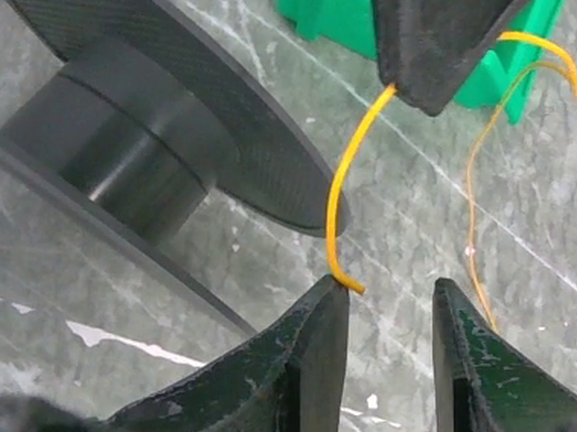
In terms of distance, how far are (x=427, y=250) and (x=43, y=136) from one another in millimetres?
234

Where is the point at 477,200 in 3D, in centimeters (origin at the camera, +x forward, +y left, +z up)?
(41.9, -12.4, 1.0)

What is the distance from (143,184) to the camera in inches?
11.01

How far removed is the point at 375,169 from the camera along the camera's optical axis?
41.9 centimetres

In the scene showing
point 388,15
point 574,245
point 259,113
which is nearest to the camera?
point 388,15

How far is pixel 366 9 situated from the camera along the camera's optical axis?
37.7cm

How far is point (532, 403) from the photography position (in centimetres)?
7.4

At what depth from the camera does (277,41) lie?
435mm

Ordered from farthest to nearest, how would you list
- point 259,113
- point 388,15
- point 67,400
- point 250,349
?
point 67,400 → point 259,113 → point 388,15 → point 250,349

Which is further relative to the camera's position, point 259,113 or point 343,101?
point 343,101

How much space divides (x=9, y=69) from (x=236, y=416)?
39.3 centimetres

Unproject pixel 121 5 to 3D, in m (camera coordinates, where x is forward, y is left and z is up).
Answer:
(0.247, 0.058, 0.075)

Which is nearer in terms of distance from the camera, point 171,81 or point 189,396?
point 189,396

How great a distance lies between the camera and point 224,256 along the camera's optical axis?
0.402m

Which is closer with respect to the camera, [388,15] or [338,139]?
[388,15]

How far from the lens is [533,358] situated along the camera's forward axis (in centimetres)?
39.8

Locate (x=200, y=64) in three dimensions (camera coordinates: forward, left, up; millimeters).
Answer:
(249, 31, 55)

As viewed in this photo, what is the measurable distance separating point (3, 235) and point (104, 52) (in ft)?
0.553

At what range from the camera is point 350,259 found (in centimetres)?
40.6

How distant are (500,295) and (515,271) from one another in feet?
0.064

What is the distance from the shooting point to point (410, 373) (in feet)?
1.288

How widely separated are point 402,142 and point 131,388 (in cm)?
21.8

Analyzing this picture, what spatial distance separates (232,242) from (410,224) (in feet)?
0.361
